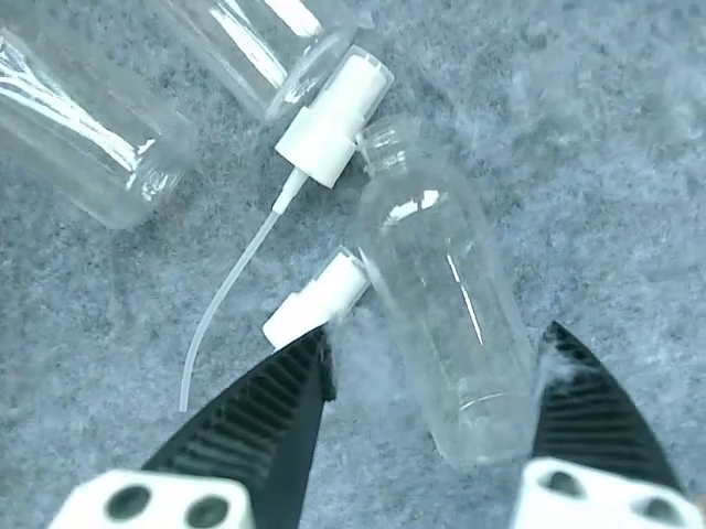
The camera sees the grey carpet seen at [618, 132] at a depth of 17 centimetres.
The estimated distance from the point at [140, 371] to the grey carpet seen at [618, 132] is 20 centimetres.
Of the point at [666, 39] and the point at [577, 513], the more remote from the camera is the point at [666, 39].
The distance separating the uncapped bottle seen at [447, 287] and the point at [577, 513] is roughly 11 centimetres.
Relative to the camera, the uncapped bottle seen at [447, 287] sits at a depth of 18 centimetres.
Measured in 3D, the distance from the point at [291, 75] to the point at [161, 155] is 5 centimetres.
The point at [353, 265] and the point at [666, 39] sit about 13 centimetres from each other.
